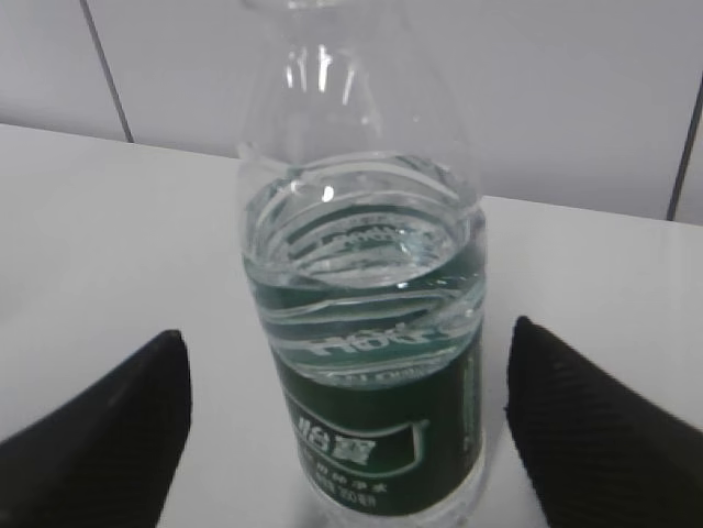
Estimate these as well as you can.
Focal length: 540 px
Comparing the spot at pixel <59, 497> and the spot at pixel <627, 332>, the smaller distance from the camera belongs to the spot at pixel <59, 497>.
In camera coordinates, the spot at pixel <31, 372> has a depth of 25 centimetres.
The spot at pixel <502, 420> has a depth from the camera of 20 centimetres.
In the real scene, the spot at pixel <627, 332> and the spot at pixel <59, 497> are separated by 23 centimetres, point to point.
